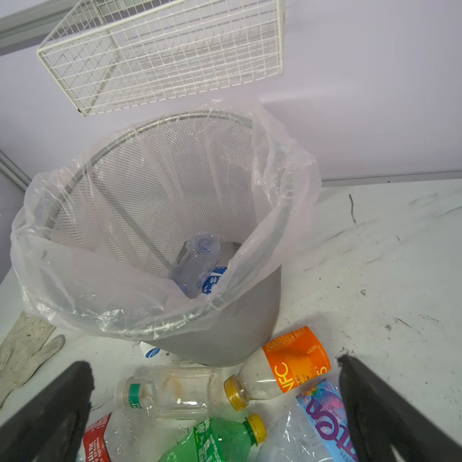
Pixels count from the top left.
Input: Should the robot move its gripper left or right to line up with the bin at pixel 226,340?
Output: Right.
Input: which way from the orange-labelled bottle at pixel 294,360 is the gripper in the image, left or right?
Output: Left.
